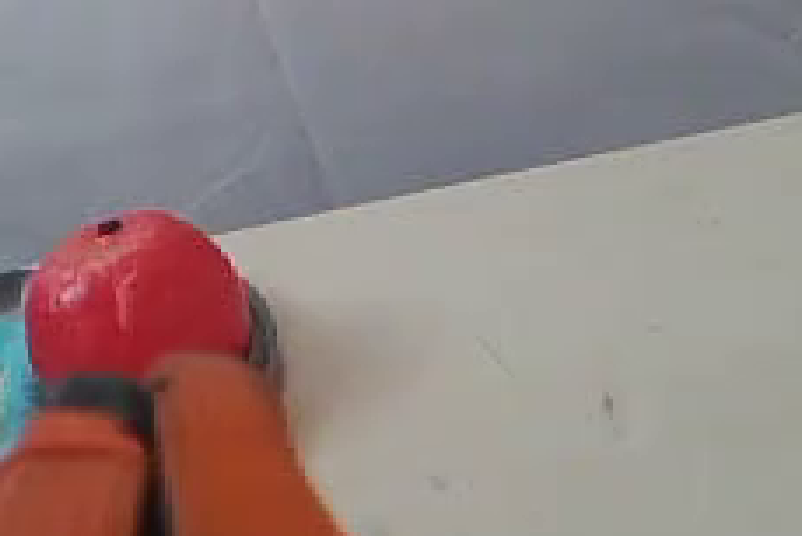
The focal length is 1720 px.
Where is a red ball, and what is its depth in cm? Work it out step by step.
Pixel: (138, 289)
Edges: (25, 320), (233, 271)
Apparent span = √((233 - 25)² + (320 - 271)²) = 214 px
Physical span ≈ 7.5 cm
Depth = focal length × physical span / apparent span = 1720 × 7.5 / 214 = 60.3 cm
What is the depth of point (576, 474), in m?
0.51
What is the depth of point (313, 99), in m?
0.87
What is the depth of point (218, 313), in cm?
59.7
